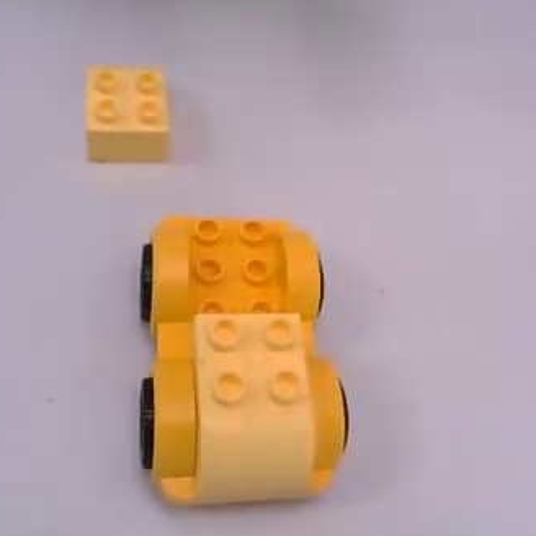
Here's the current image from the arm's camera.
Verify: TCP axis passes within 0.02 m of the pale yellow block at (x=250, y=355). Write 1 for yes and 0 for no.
0
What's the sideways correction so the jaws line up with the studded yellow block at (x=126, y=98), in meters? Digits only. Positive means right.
-0.058
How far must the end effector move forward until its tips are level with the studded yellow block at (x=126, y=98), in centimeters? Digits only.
18.2
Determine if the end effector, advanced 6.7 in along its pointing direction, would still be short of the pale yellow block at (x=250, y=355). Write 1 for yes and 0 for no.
0
